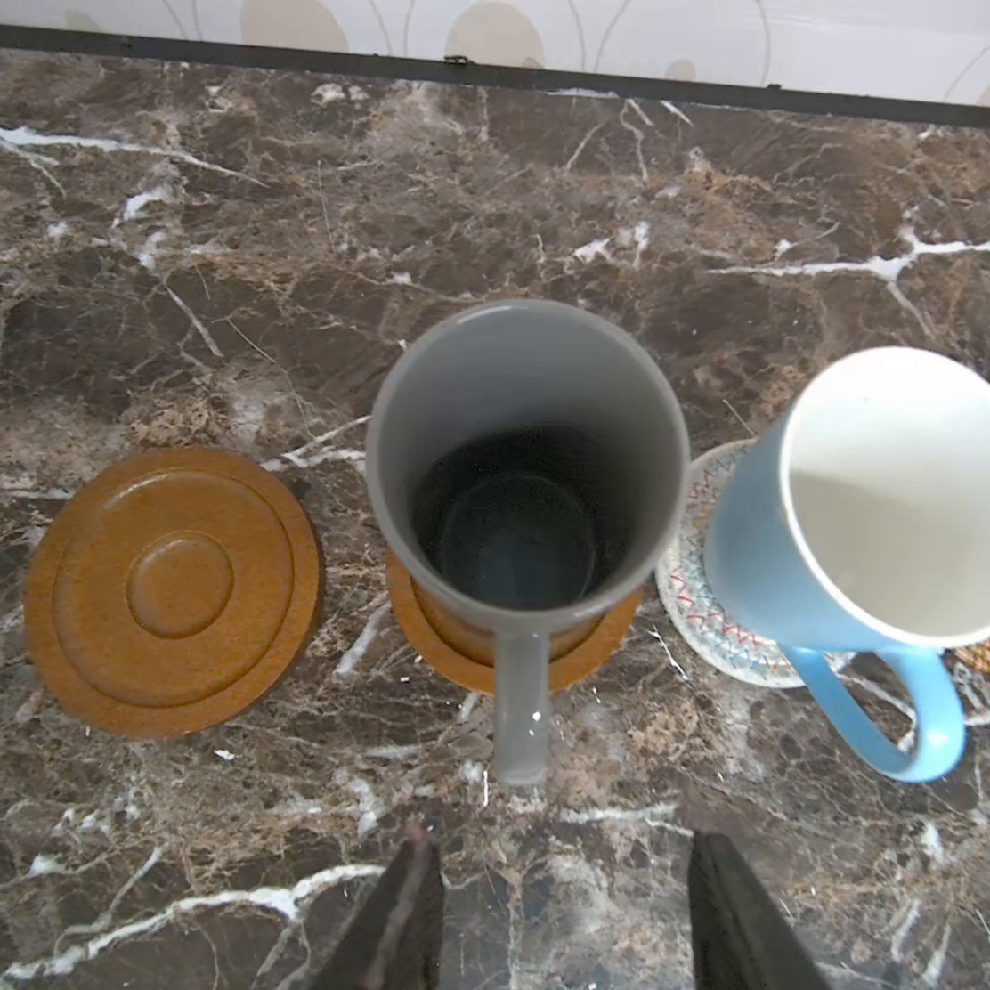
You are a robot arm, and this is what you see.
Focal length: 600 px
teleop check: sideways distance from claw to the brown wooden coaster near (176,565)?

Left by 6.1 inches.

tcp to the brown wooden coaster near (176,565) along the approach axis, how far

About 6.0 inches.

